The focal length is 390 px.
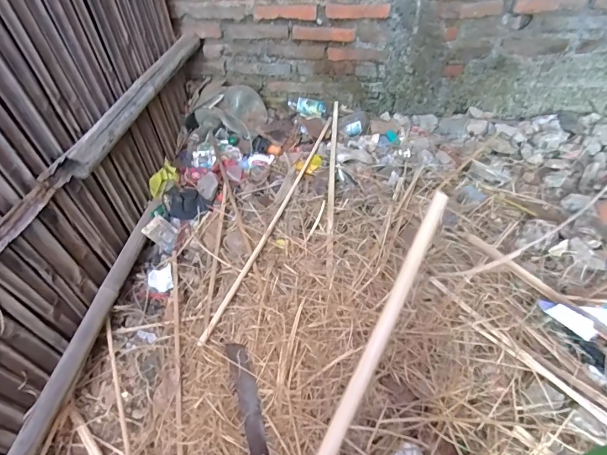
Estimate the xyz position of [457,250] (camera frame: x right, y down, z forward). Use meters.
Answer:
(0.409, 0.061, 1.042)

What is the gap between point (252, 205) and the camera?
1.171 m

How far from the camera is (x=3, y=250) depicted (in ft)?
2.309

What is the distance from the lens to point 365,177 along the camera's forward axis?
4.096 ft

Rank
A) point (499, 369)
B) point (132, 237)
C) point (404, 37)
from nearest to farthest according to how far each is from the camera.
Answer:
point (499, 369)
point (132, 237)
point (404, 37)

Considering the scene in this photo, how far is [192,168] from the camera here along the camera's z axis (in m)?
1.276

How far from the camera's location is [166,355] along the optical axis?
0.900 m

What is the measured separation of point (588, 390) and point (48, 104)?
1.229m

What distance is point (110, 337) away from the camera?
931 millimetres

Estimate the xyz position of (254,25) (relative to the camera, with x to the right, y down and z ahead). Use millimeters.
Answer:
(-169, -689, 1338)

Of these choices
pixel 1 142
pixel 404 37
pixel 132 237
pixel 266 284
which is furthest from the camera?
pixel 404 37

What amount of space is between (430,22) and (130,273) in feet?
3.895

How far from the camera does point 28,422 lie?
28.58 inches

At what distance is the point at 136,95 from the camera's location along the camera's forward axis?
1.021 m

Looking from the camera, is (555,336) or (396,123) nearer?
(555,336)

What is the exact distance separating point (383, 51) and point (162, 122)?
76.5 cm

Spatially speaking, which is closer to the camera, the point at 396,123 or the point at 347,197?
the point at 347,197

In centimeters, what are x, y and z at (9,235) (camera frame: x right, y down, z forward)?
(-53.4, 1.5, 71.2)

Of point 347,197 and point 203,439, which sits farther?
point 347,197

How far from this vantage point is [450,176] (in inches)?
48.42

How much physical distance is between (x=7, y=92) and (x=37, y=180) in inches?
6.57

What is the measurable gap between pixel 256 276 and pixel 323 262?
175mm

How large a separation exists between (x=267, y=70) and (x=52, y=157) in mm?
854
